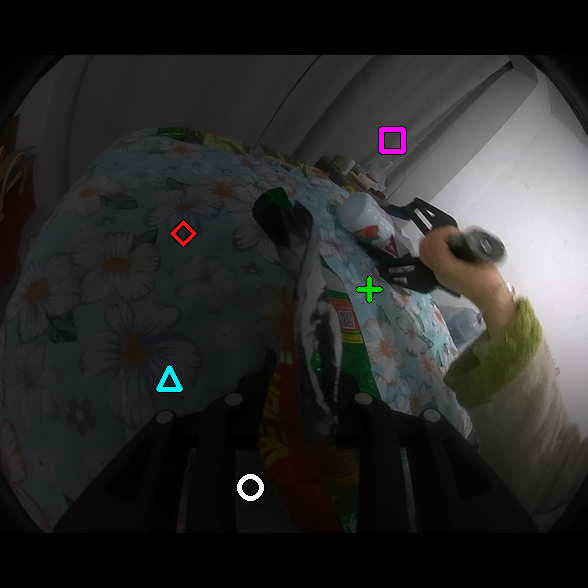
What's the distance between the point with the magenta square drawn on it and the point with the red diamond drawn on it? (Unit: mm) 1685 millimeters
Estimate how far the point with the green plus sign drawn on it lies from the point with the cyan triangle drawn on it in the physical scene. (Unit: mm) 226 millimeters
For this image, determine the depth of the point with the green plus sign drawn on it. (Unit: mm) 256 millimeters
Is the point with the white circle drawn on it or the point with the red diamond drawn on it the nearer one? the point with the white circle drawn on it
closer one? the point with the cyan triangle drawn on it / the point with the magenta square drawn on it the point with the cyan triangle drawn on it
